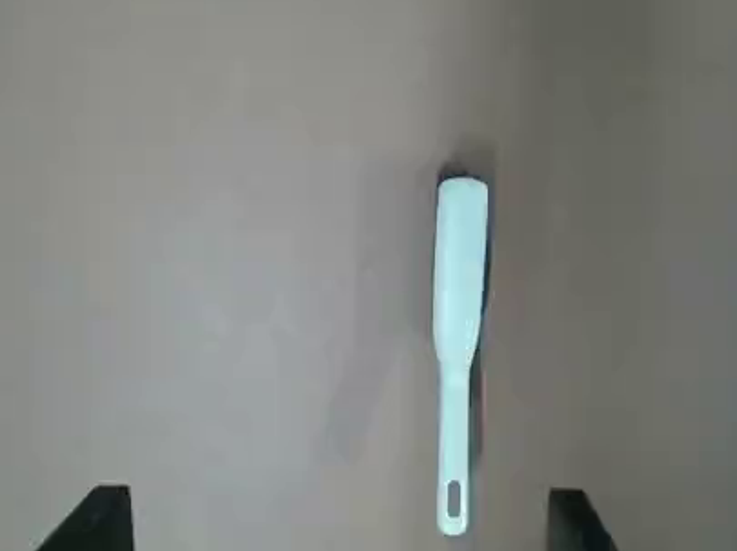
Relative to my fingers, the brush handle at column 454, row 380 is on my right.
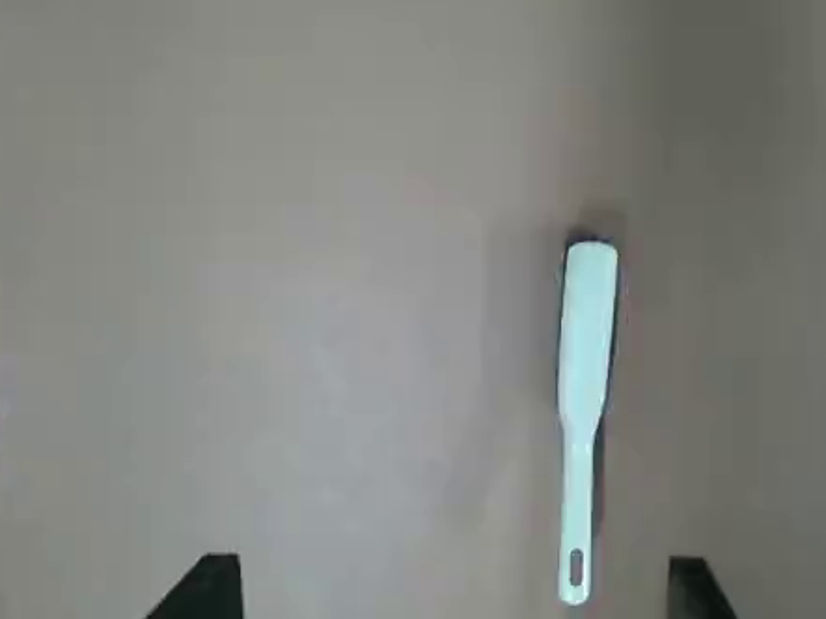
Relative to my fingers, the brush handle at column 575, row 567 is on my right.
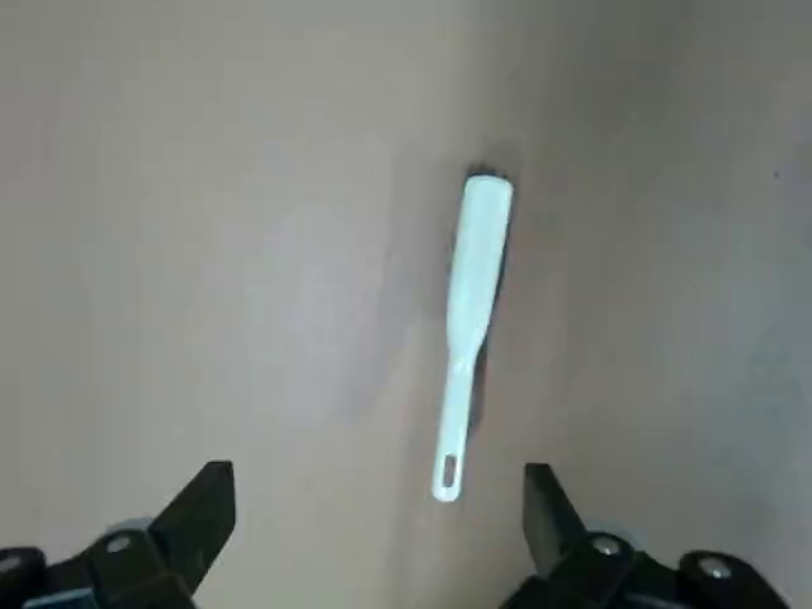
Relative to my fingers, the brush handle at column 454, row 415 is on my right.
